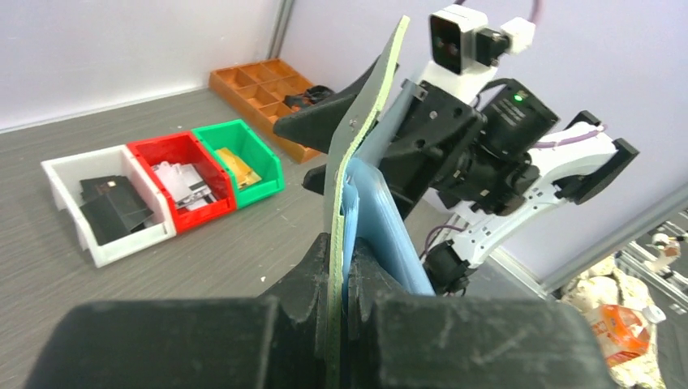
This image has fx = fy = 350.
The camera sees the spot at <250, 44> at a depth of 39.1 inches.
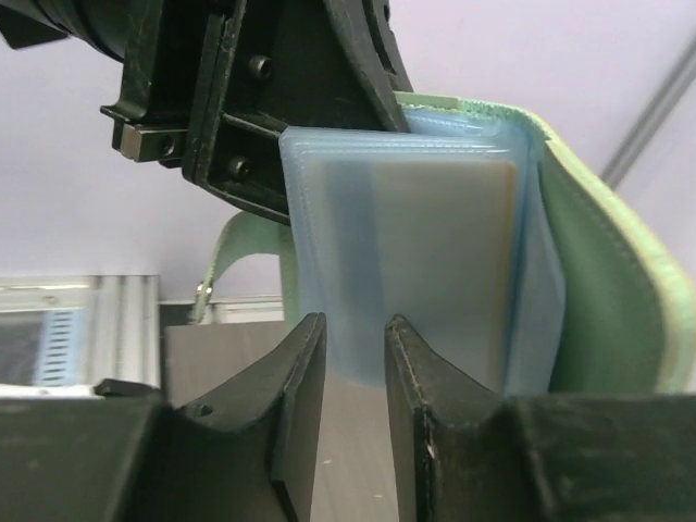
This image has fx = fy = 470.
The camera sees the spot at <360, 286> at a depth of 5.3 inches.
